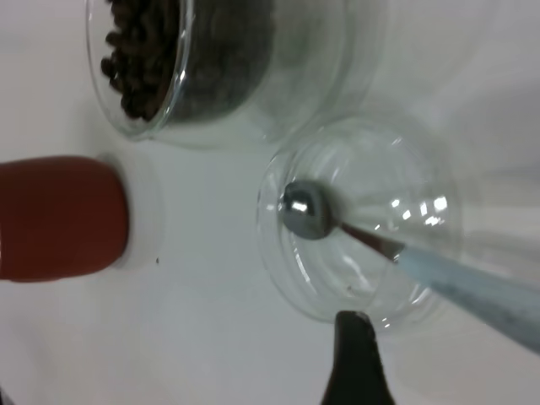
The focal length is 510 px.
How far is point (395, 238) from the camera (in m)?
0.195
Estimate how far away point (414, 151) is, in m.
0.186
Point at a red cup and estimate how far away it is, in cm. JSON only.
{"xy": [64, 215], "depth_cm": 35.1}
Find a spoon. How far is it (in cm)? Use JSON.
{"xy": [507, 304], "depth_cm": 16.4}
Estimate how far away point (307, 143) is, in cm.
22.9
